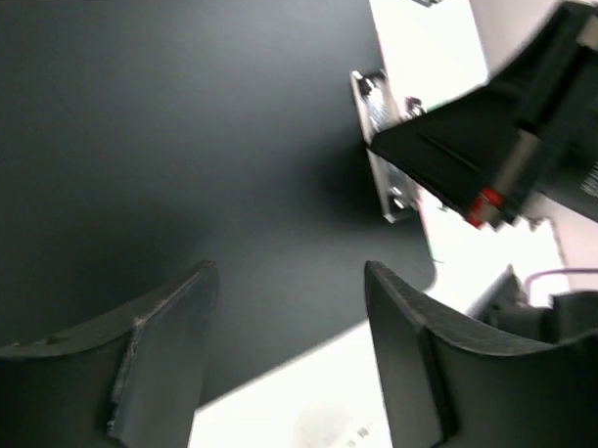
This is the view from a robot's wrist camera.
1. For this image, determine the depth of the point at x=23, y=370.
Approximately 4.8 centimetres.
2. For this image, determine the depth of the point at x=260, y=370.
Approximately 20.0 centimetres.
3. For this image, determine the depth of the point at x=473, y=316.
Approximately 44.0 centimetres.
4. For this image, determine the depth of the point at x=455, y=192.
Approximately 20.1 centimetres.
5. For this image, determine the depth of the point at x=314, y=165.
Approximately 21.6 centimetres.
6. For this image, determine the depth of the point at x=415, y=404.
Approximately 8.2 centimetres.
